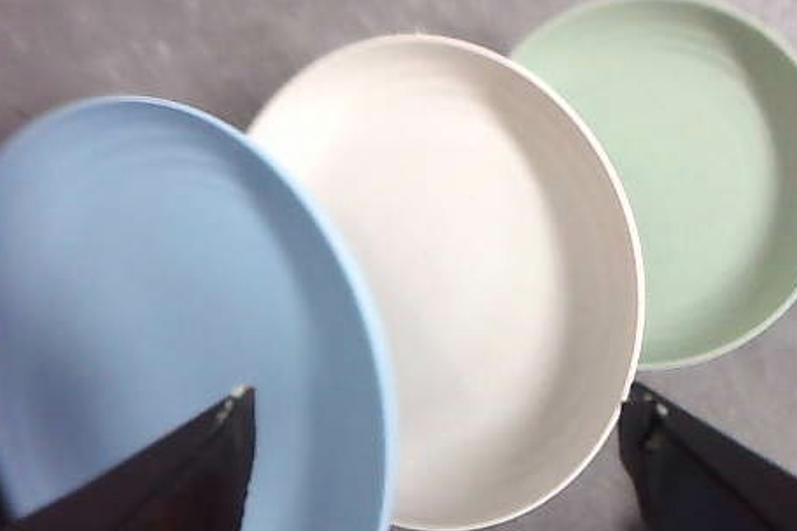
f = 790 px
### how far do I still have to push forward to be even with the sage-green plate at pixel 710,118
0.311 metres

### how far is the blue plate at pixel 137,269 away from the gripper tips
0.181 metres

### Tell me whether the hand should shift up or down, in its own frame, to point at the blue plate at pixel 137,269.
down

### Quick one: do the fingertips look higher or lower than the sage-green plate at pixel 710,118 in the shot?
lower

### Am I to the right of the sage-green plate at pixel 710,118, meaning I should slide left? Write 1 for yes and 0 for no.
0

